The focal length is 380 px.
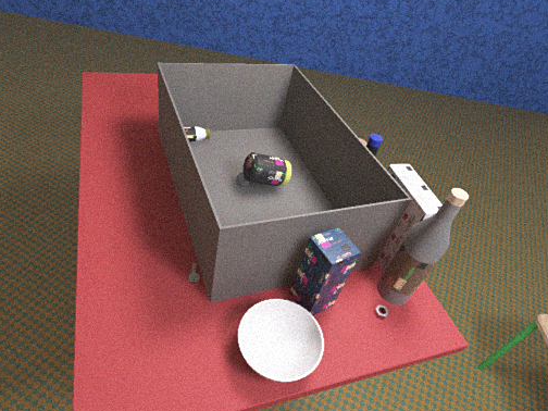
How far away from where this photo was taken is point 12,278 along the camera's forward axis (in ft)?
5.699

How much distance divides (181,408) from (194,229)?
34.7 cm

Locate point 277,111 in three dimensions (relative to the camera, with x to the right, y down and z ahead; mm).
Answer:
(12, -306, 1245)

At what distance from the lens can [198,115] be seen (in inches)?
45.21

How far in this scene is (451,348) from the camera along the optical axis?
2.607 feet

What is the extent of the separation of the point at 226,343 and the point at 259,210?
1.208ft

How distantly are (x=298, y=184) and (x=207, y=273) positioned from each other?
17.12 inches

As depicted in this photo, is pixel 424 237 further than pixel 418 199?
No

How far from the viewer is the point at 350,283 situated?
870mm

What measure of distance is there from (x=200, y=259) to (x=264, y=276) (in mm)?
142

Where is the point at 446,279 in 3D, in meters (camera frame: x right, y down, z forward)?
(1.002, 0.433, 2.227)

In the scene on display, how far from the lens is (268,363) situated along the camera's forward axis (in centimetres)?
69.5

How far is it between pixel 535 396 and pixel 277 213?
1702 mm

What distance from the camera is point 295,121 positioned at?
1.185m

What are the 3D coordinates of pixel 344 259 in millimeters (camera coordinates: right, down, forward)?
(124, 95, 674)

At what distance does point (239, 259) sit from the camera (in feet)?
2.292

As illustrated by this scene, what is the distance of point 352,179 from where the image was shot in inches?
37.18

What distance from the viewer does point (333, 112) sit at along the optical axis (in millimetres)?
986

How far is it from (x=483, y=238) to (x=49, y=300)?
2556 millimetres
